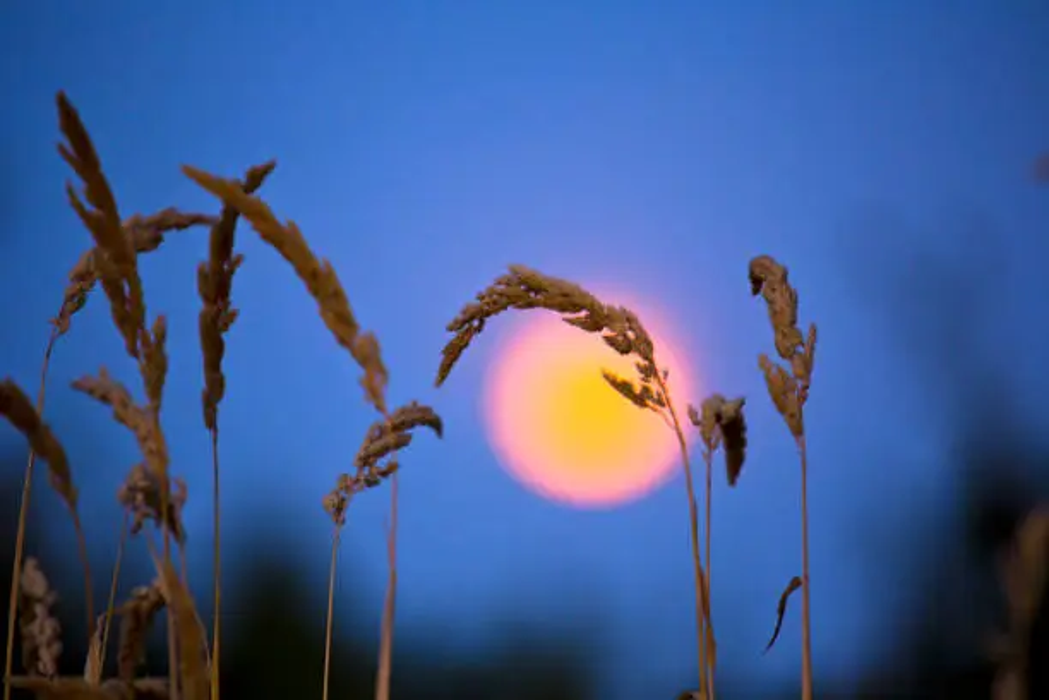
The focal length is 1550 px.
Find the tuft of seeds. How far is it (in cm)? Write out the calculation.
Location: (218, 295)
Endpoints: (204, 422), (249, 168)
Span in the image = sqrt((249 - 204)**2 + (422 - 168)**2) = 258 px
Real span ~ 9.4 cm
Distance = focal length * real span / span in the image = 1550 * 9.4 / 258 = 56.5 cm
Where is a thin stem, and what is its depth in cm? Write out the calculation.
Location: (708, 529)
Endpoints: (708, 450), (712, 671)
Span in the image = sqrt((712 - 708)**2 + (671 - 450)**2) = 221 px
Real span ~ 8.7 cm
Distance = focal length * real span / span in the image = 1550 * 8.7 / 221 = 61.0 cm
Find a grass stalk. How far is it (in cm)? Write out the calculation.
Location: (112, 594)
Endpoints: (101, 675), (125, 512)
Span in the image = sqrt((125 - 101)**2 + (675 - 512)**2) = 165 px
Real span ~ 6.4 cm
Distance = focal length * real span / span in the image = 1550 * 6.4 / 165 = 60.1 cm
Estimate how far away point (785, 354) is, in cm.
63.3
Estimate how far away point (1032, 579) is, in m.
0.369
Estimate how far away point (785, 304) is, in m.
0.645
